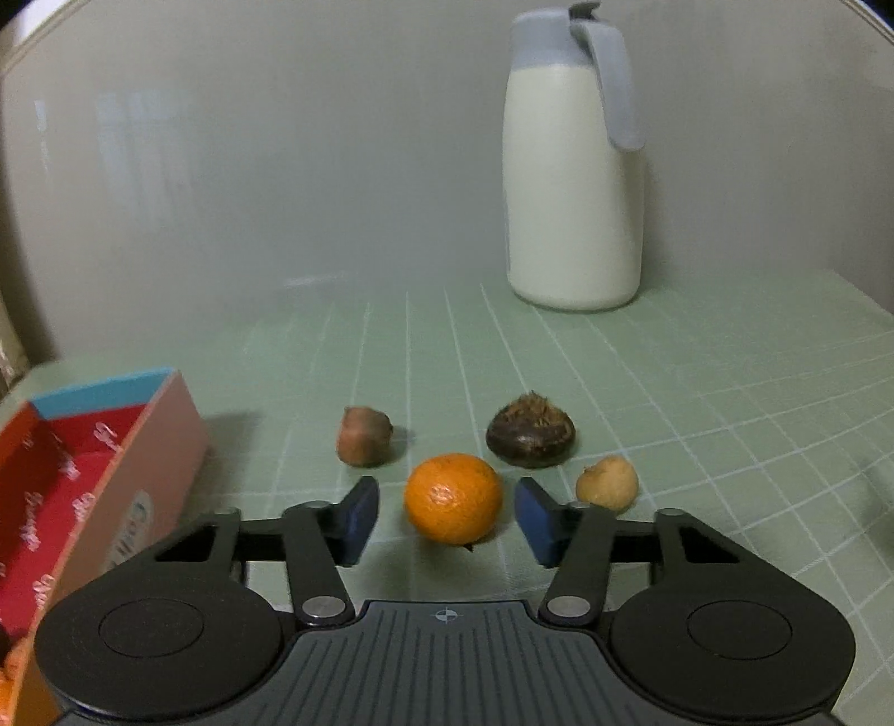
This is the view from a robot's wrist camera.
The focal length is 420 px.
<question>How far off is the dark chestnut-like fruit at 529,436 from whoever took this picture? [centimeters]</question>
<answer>19.0cm</answer>
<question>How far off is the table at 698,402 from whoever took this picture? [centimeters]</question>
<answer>22.6cm</answer>
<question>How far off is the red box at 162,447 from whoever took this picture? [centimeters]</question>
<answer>17.8cm</answer>
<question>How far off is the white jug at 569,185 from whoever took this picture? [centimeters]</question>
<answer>28.2cm</answer>
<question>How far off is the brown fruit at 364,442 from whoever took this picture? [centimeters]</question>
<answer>19.7cm</answer>
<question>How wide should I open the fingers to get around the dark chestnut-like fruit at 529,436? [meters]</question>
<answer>0.041m</answer>
